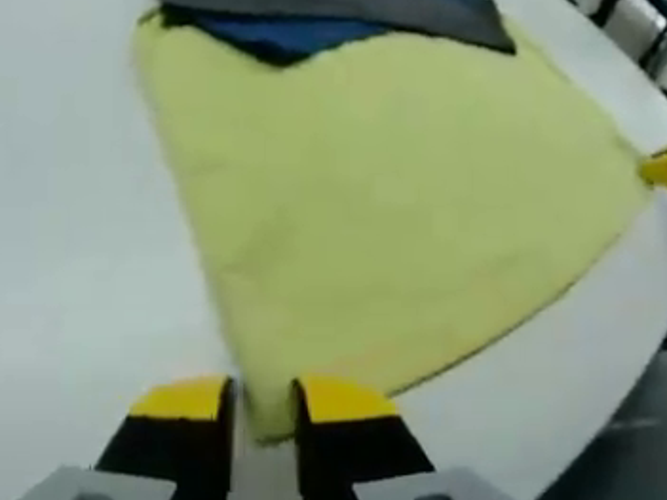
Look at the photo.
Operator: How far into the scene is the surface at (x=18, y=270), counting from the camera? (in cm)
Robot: 11.7 centimetres.
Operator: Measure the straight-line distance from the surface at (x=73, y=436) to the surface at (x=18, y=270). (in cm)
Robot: 6.6 centimetres.
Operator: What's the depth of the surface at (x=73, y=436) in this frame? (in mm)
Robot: 99 millimetres.
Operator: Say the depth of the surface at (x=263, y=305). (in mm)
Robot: 140 millimetres.
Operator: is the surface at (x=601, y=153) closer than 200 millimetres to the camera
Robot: No.
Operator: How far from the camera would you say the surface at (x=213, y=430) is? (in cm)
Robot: 8.4 centimetres.
